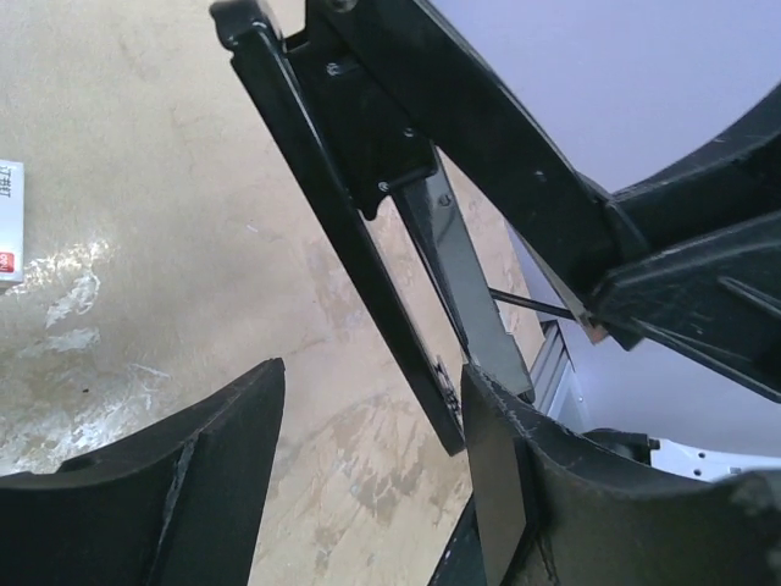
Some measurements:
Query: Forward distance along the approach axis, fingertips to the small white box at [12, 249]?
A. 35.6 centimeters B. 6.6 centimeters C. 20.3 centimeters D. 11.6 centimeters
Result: B
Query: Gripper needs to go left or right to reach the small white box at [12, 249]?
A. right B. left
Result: B
